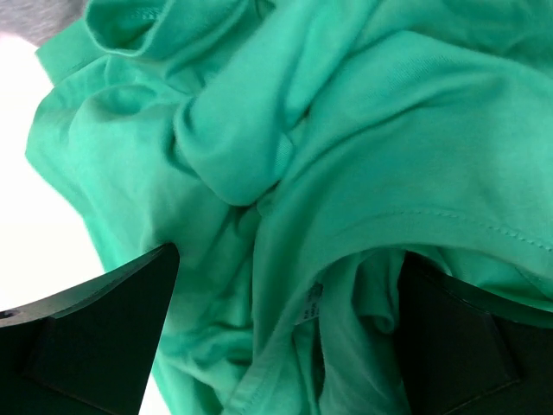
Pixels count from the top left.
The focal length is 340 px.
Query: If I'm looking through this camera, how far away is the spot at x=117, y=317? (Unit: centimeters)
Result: ~10 cm
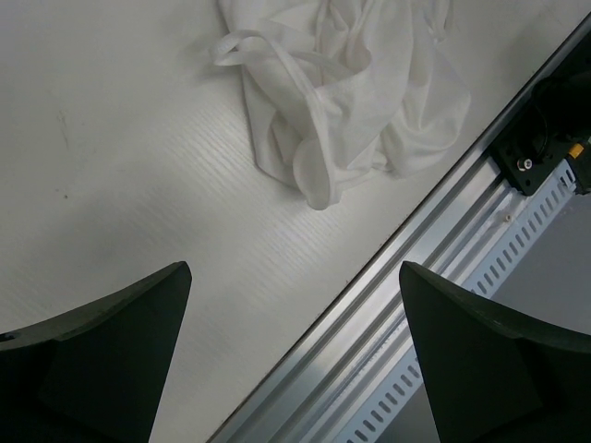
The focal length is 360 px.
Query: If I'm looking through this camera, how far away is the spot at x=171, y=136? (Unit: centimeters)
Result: ~26 cm
